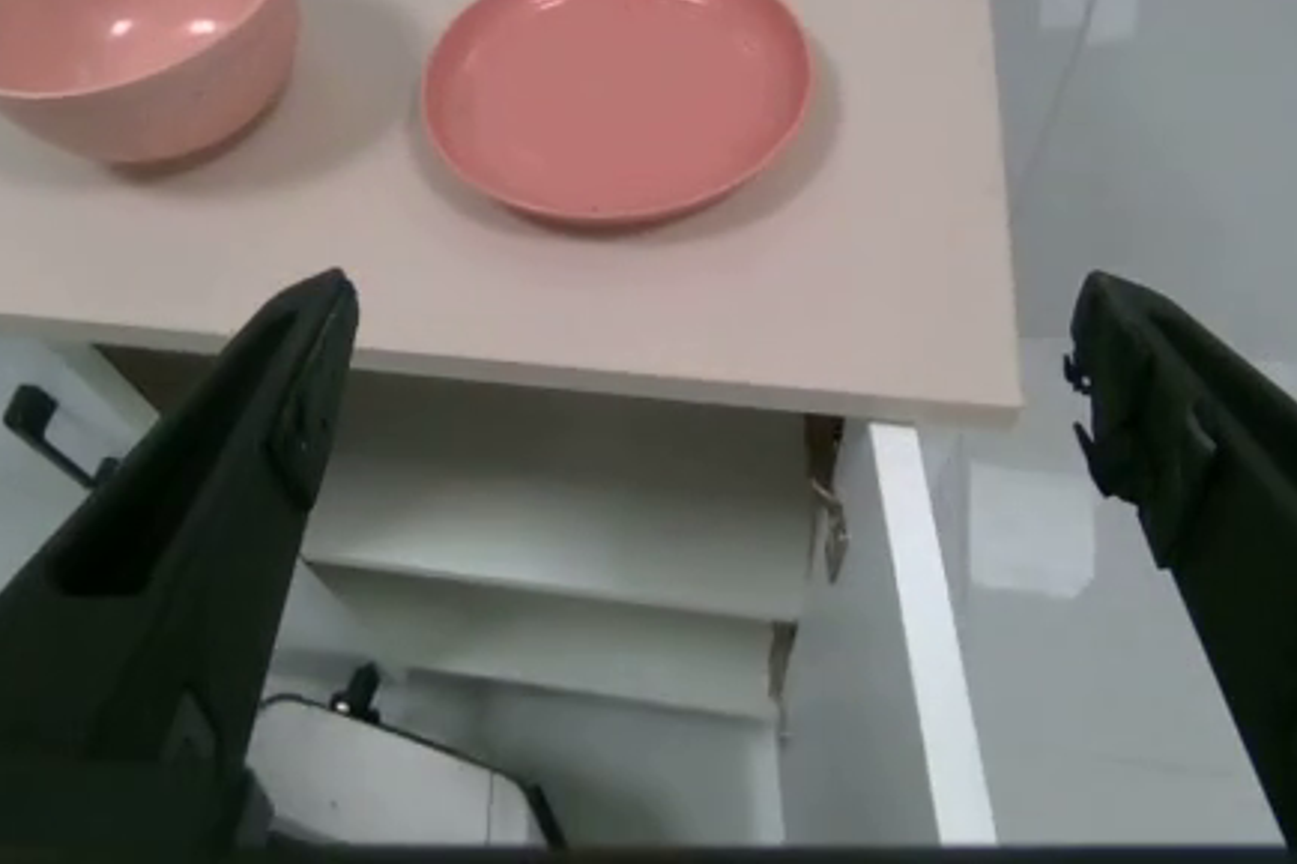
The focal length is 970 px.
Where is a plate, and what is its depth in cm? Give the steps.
Location: (614, 82)
Edge pixels: (422, 89), (814, 89)
Apparent span = 814 - 422 = 392 px
Physical span: about 16.9 cm
Distance from the camera = focal length * physical span / apparent span = 970 * 16.9 / 392 = 41.8 cm
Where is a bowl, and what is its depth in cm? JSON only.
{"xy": [115, 13], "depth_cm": 45.5}
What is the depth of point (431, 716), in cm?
102.9
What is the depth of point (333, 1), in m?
0.49
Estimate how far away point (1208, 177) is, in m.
1.05
